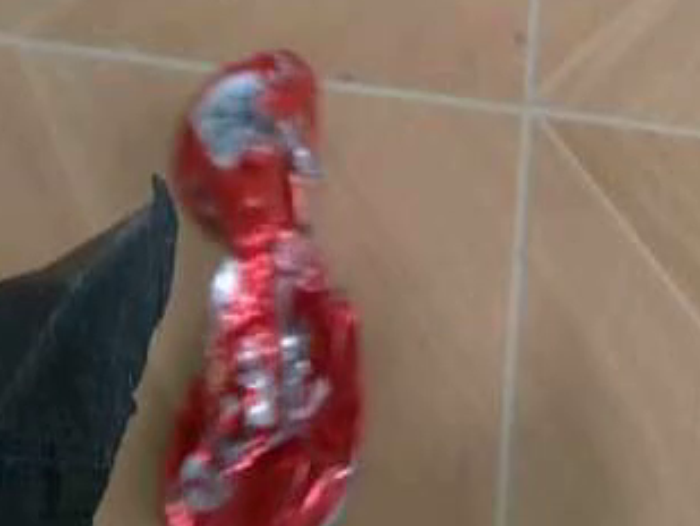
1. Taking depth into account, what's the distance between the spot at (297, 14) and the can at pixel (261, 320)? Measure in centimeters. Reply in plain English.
My estimate is 12.2 cm.
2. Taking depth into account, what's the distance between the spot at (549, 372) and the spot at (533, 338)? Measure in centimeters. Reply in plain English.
My estimate is 1.0 cm.
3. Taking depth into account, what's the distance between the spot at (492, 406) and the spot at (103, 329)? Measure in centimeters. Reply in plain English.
My estimate is 16.7 cm.
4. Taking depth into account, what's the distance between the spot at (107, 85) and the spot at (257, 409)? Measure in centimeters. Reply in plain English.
My estimate is 14.0 cm.
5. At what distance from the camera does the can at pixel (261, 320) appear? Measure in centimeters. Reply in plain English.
I'd estimate 21.9 cm.
